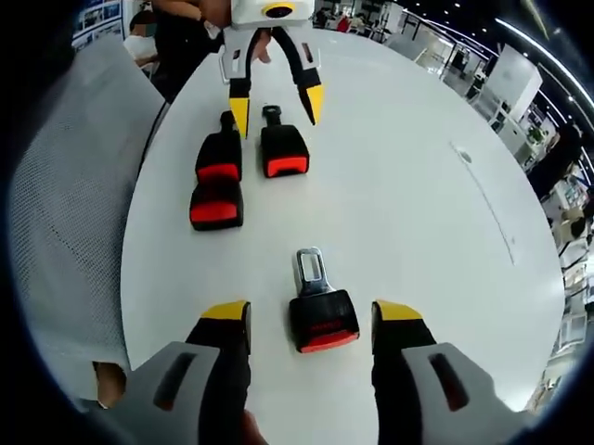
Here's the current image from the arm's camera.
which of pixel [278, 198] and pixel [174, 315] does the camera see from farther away pixel [278, 198]
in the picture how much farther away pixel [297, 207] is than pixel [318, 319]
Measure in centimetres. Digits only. 7.3
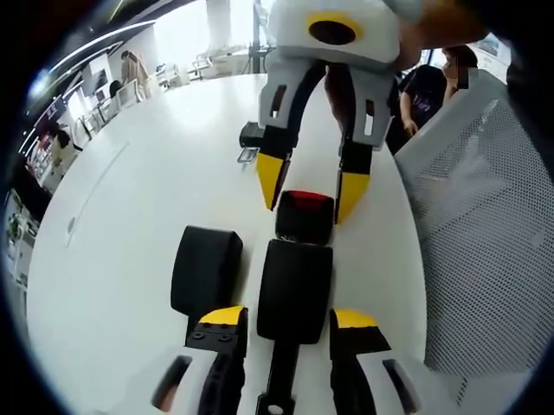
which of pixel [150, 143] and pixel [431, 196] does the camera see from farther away pixel [150, 143]
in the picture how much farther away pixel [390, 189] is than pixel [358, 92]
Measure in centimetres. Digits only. 10.2
